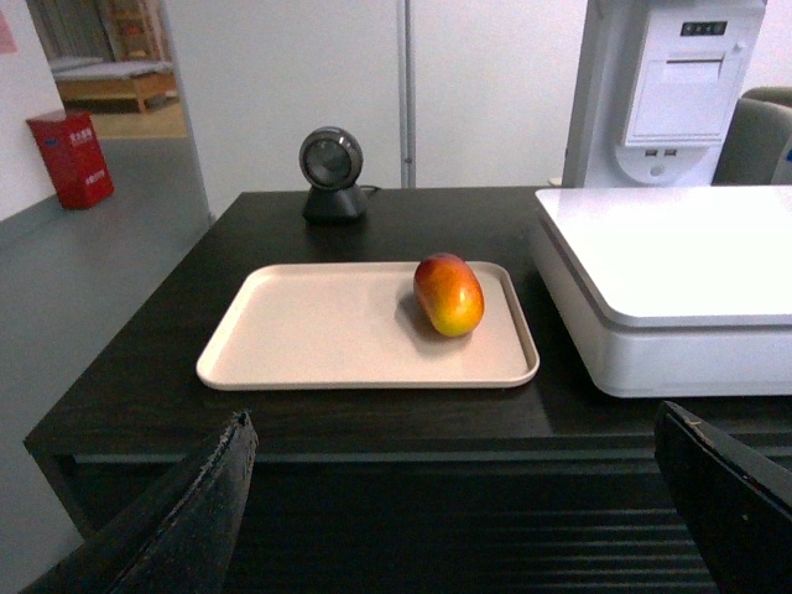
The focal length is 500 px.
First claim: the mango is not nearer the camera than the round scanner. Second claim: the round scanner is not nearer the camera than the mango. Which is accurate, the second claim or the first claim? the second claim
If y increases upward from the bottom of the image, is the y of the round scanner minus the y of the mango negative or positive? positive
